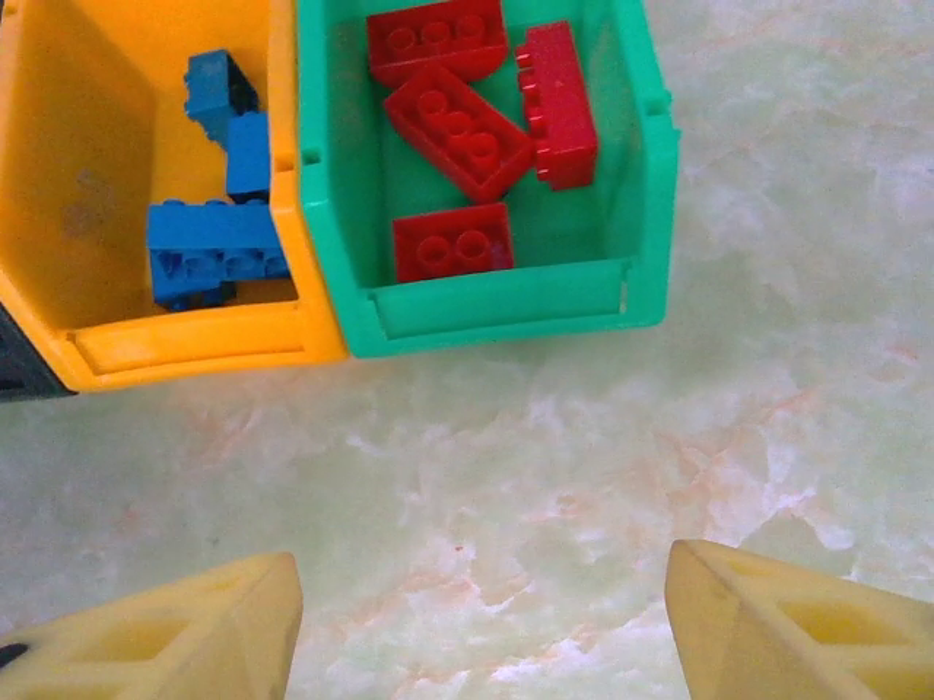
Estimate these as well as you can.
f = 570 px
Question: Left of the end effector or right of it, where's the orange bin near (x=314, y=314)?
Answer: left

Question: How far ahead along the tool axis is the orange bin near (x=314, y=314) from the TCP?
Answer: approximately 5 inches

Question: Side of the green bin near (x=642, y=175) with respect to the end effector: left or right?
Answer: right

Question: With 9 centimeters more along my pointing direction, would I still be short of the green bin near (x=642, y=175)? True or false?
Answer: true

